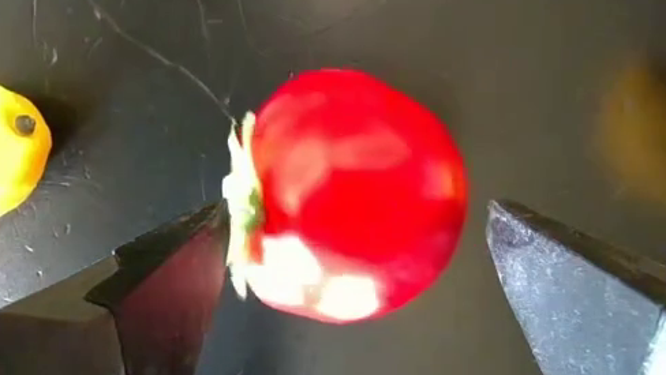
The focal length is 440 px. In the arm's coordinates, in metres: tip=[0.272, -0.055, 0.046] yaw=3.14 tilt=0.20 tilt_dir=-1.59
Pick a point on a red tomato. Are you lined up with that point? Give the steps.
Red tomato: pixel (348, 195)
Spot straight below the gripper: (364, 220)
Gap right in the picture ≈ -0.004 m
Gap up in the picture ≈ 0.007 m
Picture right, in the arm's axes = (cos(yaw), sin(yaw)) = (cos(3.14), sin(3.14)) = (-1.000, 0.002)
Picture up, in the arm's axes = (-sin(yaw), cos(yaw)) = (-0.002, -1.000)
Move = gap right · picture right + gap up · picture up = -0.004 · (-1.000, 0.002) + 0.007 · (-0.002, -1.000) = (0.004, -0.007) m
Goal = tip + move = (0.272, -0.055) + (0.004, -0.007) = (0.276, -0.062) m
Distance to move = √(0.004² + (-0.007)²) = 0.008 m
Lined up (within 0.02 m)? 0.008 < 0.02, so yes
